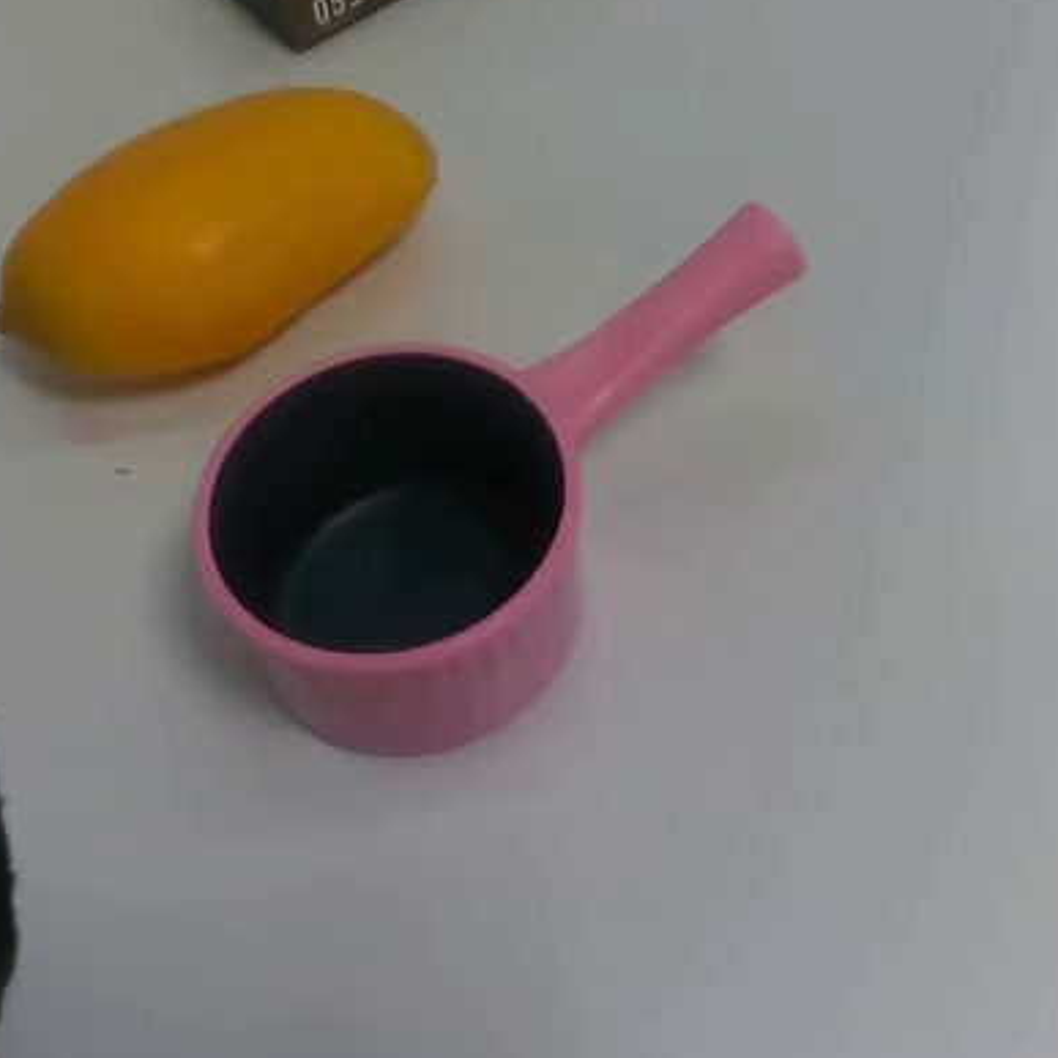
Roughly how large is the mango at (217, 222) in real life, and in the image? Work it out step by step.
Actual size: about 11.1 cm
Edges: (47, 356), (374, 100)
Apparent size = sqrt((374 - 47)^2 + (356 - 100)^2) = 415 px
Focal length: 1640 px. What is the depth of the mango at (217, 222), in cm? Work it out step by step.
Distance = focal length * actual size / apparent size = 1640 * 11.1 / 415 = 43.9 cm
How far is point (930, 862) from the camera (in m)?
0.367
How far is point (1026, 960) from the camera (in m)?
0.353
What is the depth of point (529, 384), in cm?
38.1
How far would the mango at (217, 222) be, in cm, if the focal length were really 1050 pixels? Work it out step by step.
Distance = focal length * actual size / apparent size = 1050 * 11.1 / 415 = 28.1 cm
